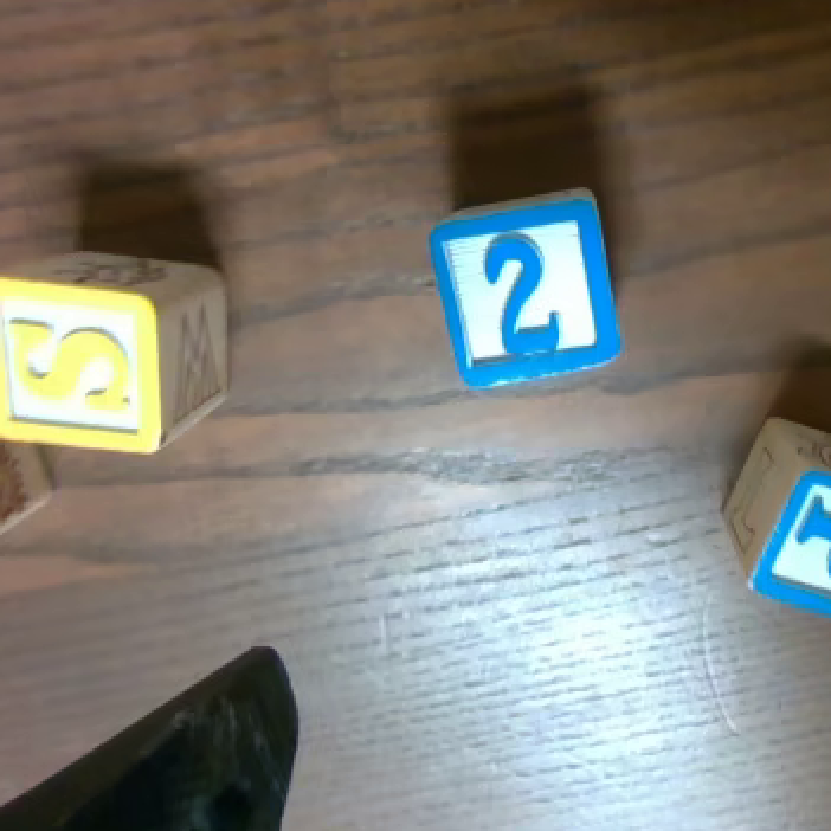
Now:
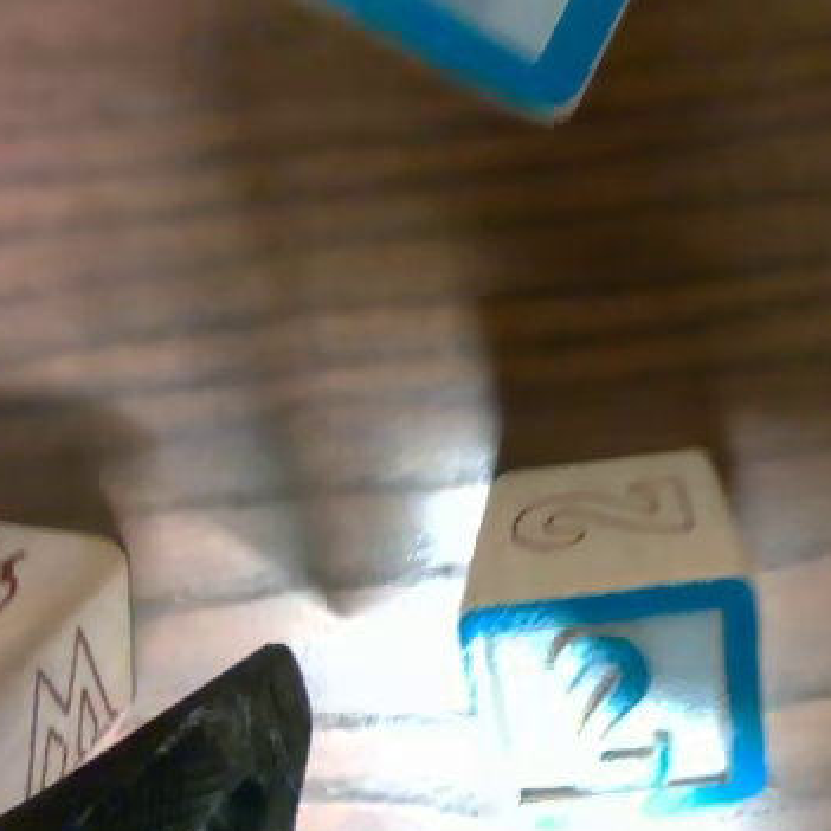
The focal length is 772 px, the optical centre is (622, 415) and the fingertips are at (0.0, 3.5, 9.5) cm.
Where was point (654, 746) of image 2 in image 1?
[550, 324]
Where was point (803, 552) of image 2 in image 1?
[661, 262]
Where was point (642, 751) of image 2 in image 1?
[543, 328]
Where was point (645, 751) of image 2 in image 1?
[544, 328]
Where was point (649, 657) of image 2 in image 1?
[542, 253]
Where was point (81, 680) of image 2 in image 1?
[203, 345]
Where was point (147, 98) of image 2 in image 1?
out of view
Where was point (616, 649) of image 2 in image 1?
[522, 247]
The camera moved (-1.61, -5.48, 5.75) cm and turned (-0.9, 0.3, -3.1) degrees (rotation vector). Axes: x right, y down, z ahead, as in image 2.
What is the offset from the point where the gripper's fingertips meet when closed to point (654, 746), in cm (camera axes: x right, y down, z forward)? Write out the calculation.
In image 1: (550, 324)
Lens distortion: small
Without the rotation = (550, 324) rotated by (0.9, -0.3, 3.1) degrees = (551, 308)
Parallax in y = 308 - 746 = -438 px
Pixels from centre = 308 - 415 = -107 px
Depth = (focal length * move down - pixels from centre * move ahead) / parallax = (772 * (-5.48) - (-107) * 5.75) / (-438) = (-4230.56 - (-615.25)) / (-438) = -3615.31 / (-438) = 8.3 cm
Right of the camera = (x - centre x) * depth / focal length = (654 - 622) * 8.3 / 772 = 0.3 cm
Down from the camera = (y - centre y) * depth / focal length = (746 - 415) * 8.3 / 772 = 3.6 cm
Offset = (right, down, depth) - fingertips = (0.3, 3.6, 8.3) - (0.0, 3.5, 9.5) = (0.3, 0.1, -1.2) cm
Between the fingers? yes
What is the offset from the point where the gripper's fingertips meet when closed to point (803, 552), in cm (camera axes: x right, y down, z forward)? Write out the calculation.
In image 1: (661, 262)
Lens distortion: small
Without the rotation = (661, 262) rotated by (0.9, -0.3, 3.1) degrees = (666, 252)
Parallax in y = 252 - 552 = -300 px
Pixels from centre = 252 - 415 = -163 px
Depth = (focal length * move down - pixels from centre * move ahead) / parallax = (772 * (-5.48) - (-163) * 5.75) / (-300) = (-4230.56 - (-937.25)) / (-300) = -3293.31 / (-300) = 11.0 cm
Right of the camera = (x - centre x) * depth / focal length = (803 - 622) * 11.0 / 772 = 2.6 cm
Down from the camera = (y - centre y) * depth / focal length = (552 - 415) * 11.0 / 772 = 2.0 cm
Offset = (right, down, depth) - fingertips = (2.6, 2.0, 11.0) - (0.0, 3.5, 9.5) = (2.6, -1.5, 1.5) cm
Between the fingers? no
